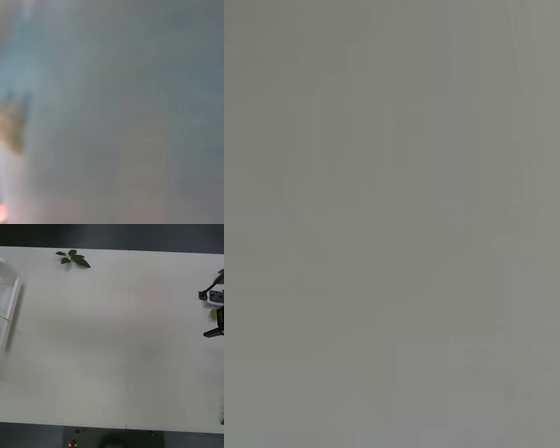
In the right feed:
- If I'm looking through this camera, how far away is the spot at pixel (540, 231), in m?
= 0.27
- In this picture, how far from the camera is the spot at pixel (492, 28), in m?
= 0.26
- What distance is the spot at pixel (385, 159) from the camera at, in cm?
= 27
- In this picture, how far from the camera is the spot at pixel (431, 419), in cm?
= 28
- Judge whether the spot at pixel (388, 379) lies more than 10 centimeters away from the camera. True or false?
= True.
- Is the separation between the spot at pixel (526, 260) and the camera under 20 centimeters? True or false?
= False.
